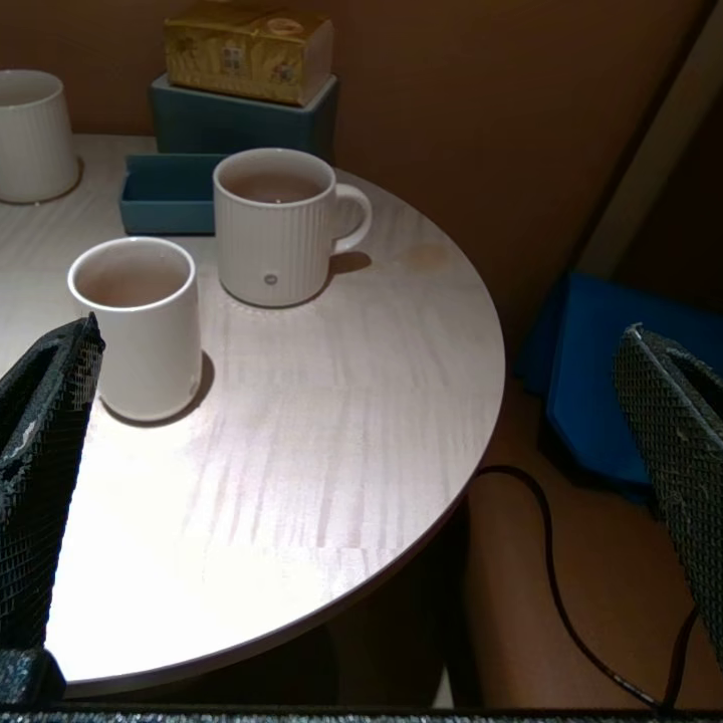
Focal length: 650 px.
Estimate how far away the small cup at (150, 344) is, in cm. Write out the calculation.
Physical size: about 11.4 cm
Edges: (121, 238), (170, 416)
Size in pixels = sqrt((170 - 121)^2 + (416 - 238)^2) = 185 px
Depth = focal length * physical size / size in pixels = 650 * 11.4 / 185 = 40.1 cm
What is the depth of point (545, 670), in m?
0.575
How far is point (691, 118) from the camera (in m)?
0.582
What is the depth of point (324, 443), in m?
0.413
